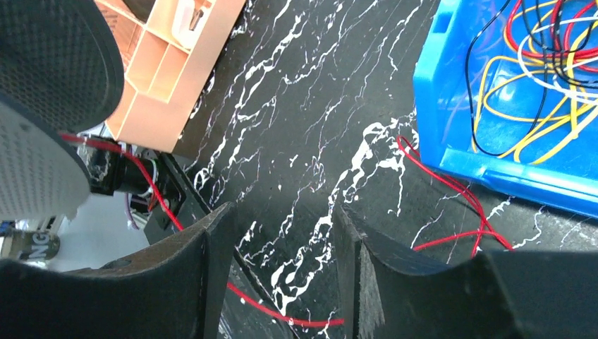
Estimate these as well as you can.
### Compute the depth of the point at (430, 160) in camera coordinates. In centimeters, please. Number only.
20.1

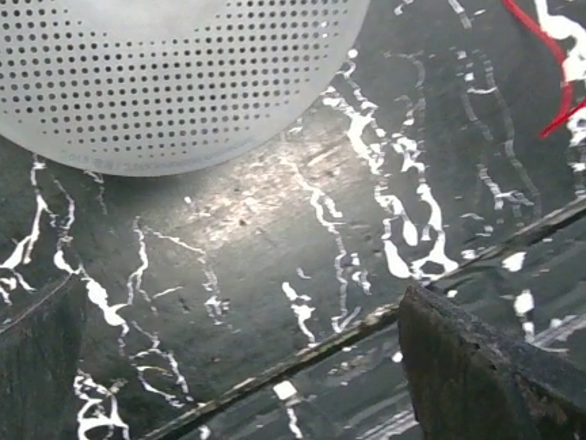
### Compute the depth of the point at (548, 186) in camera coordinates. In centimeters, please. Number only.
37.7

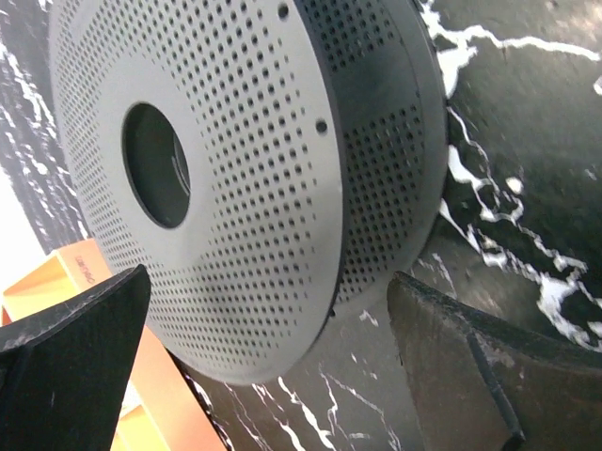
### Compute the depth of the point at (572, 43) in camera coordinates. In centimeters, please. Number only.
12.0

